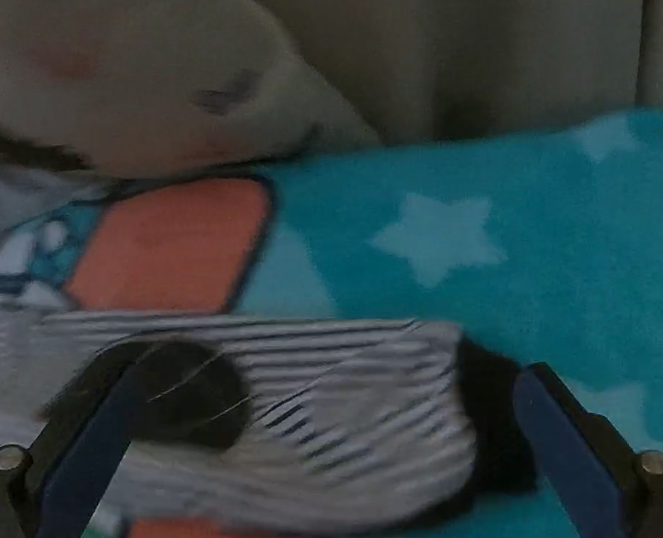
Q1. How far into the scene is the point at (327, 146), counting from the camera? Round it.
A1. 0.28 m.

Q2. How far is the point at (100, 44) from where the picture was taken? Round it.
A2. 0.15 m.

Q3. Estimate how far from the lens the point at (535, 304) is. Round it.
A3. 0.20 m.

